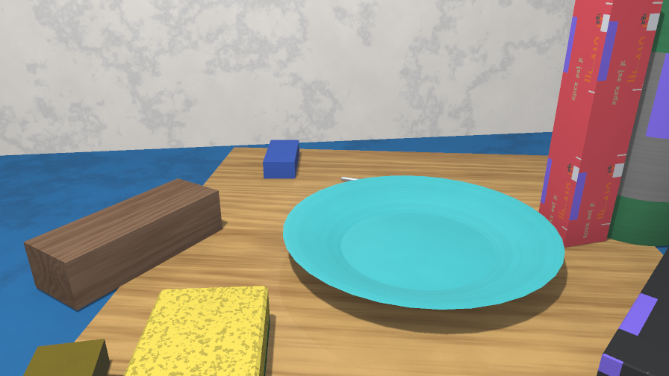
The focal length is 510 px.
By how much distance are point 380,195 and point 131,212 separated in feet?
0.723

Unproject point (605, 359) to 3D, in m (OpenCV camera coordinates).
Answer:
(0.134, 0.085, 0.253)

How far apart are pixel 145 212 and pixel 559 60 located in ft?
2.549

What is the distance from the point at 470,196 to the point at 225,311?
0.267 m

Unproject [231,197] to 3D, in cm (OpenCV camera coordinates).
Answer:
(-10.4, 0.9, 51.6)

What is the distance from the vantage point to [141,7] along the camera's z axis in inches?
30.78

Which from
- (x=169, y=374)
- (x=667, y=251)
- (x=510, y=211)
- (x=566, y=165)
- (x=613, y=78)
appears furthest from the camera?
(x=510, y=211)

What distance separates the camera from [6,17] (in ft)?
2.507

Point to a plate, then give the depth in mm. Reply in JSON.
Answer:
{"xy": [423, 242], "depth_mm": 422}

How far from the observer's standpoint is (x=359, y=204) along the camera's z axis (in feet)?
1.558

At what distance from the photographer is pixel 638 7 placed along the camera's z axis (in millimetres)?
352

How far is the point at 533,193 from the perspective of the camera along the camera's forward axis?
0.522 meters

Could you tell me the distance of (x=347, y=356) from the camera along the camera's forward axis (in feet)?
1.003

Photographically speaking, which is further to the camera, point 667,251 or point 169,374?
point 667,251

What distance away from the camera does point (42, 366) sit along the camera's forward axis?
0.273 m

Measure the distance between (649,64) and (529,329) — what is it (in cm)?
21.7

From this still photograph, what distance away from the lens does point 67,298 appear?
34.8 centimetres

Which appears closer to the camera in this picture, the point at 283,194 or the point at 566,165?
the point at 566,165

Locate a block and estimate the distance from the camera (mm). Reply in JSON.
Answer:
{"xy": [122, 241], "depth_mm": 366}
